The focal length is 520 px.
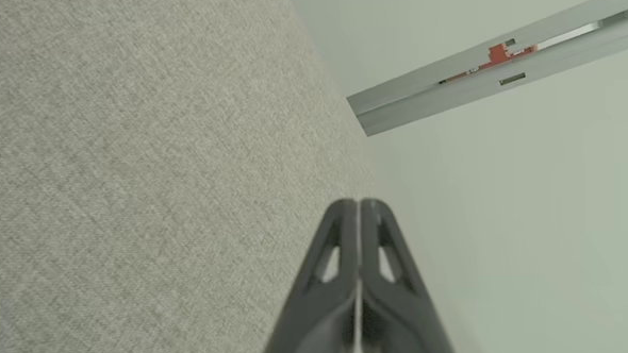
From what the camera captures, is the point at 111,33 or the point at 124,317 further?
the point at 111,33

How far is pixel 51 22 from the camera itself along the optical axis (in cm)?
19.7

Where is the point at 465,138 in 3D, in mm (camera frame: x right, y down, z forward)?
(228, -57, 776)

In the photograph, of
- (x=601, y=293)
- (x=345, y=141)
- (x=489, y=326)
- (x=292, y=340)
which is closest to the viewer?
(x=292, y=340)

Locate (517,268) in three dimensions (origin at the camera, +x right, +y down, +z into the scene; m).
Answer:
(0.354, 0.160, 0.887)

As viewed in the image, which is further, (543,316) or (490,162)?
(543,316)

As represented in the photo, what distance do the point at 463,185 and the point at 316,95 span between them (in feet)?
1.634

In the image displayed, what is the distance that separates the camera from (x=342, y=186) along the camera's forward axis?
1.219 feet

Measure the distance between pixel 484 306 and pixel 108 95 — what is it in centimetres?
88.6

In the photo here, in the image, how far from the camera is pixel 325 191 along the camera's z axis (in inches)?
13.52

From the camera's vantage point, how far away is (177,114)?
0.790 ft

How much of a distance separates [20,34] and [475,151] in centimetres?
69.2

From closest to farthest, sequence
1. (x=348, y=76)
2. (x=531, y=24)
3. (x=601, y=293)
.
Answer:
(x=531, y=24)
(x=348, y=76)
(x=601, y=293)

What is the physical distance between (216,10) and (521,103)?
1.810ft

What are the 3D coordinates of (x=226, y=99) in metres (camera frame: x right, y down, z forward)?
(-0.046, -0.041, 0.279)

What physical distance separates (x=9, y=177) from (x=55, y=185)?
1.5 centimetres

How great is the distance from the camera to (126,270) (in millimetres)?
191

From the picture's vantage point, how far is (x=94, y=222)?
18.6 centimetres

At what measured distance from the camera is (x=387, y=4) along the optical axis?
2.283 ft

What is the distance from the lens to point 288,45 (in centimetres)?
37.5

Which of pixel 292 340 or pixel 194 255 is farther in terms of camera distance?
pixel 194 255

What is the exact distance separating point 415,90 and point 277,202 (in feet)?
1.683

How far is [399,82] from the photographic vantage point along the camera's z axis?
0.752m
